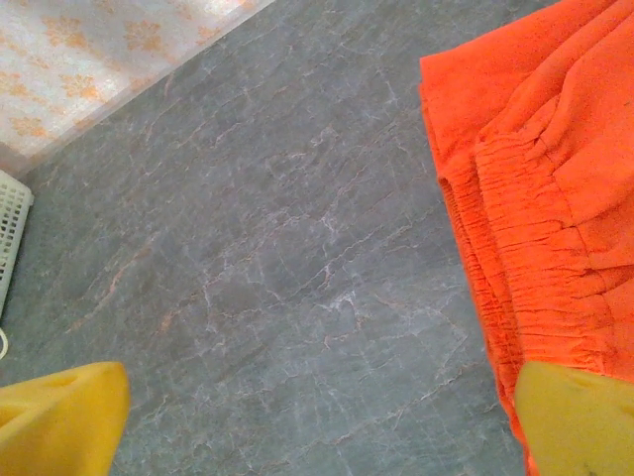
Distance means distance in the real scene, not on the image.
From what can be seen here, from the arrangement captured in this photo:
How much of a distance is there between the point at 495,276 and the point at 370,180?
131mm

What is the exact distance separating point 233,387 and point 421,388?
167mm

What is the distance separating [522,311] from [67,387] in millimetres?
198

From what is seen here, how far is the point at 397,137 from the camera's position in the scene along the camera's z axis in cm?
32.4

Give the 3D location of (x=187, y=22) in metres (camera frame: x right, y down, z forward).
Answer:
(-0.176, -0.281, 0.508)

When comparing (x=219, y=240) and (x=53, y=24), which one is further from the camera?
(x=53, y=24)

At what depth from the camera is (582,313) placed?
0.609ft

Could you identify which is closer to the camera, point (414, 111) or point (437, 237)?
point (437, 237)

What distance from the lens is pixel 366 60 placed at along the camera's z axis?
14.27 inches

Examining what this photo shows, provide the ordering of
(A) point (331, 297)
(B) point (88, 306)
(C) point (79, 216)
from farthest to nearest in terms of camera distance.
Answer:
(C) point (79, 216), (B) point (88, 306), (A) point (331, 297)

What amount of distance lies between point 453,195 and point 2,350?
2.123ft

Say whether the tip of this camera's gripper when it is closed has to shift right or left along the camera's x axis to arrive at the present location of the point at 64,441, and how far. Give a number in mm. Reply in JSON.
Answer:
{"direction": "left", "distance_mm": 49}

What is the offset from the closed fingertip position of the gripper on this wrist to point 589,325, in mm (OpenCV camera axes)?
(128, 8, 90)

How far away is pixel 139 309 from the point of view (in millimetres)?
429

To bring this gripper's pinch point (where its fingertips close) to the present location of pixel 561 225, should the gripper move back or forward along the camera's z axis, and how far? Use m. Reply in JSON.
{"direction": "forward", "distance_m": 0.116}

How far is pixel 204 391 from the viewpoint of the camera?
35.4cm

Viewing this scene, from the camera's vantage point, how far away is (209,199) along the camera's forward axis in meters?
0.42

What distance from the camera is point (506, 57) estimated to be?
0.27 metres

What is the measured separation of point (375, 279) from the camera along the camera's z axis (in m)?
0.30

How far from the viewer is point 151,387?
0.39 metres

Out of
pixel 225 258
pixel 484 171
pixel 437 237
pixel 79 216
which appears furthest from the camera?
pixel 79 216

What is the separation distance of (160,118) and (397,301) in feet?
1.33

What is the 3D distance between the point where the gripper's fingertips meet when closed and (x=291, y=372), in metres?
0.23

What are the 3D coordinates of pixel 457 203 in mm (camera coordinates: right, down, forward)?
(89, -20, 252)

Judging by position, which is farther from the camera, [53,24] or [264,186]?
[53,24]

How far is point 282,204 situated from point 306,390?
0.540ft

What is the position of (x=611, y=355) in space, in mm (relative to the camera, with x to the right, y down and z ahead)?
(132, 55, 174)
